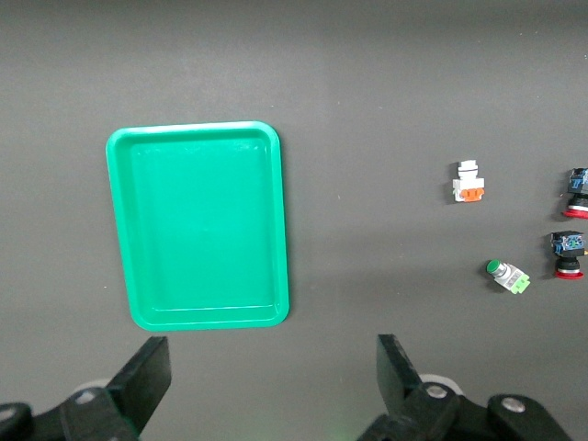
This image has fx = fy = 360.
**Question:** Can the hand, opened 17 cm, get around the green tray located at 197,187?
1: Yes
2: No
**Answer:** 2

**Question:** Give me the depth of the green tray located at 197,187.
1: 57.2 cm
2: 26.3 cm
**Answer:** 1

